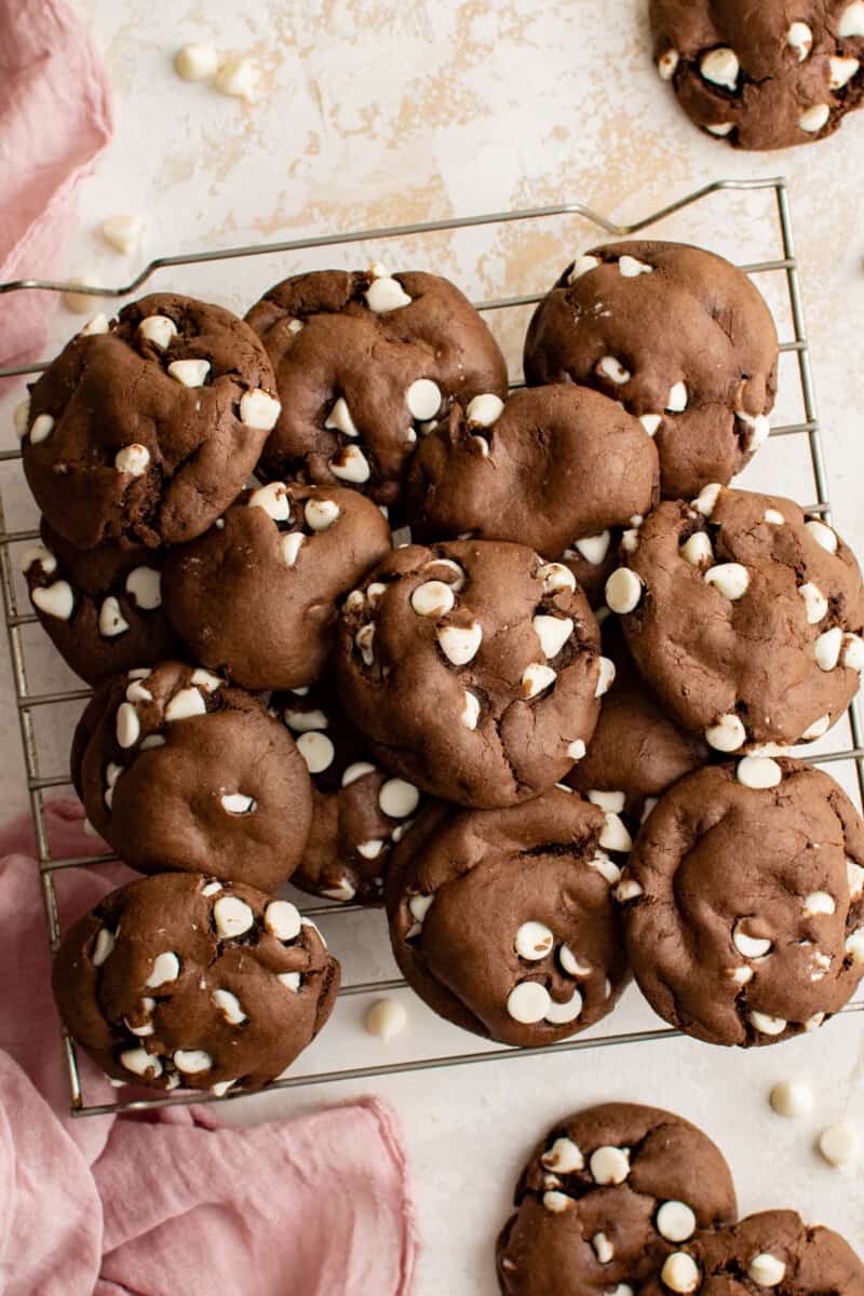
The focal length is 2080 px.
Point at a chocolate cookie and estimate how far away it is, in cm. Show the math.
Position in the image: (193, 983)
Edge pixels: (53, 977), (336, 990)
Apparent size = √((336 − 53)² + (990 − 977)²) = 283 px
Real size ≈ 7.4 cm
Distance = focal length × real size ÷ apparent size = 2080 × 7.4 ÷ 283 = 54.4 cm
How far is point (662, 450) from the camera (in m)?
0.568
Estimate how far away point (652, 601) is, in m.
0.542
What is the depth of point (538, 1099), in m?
0.636
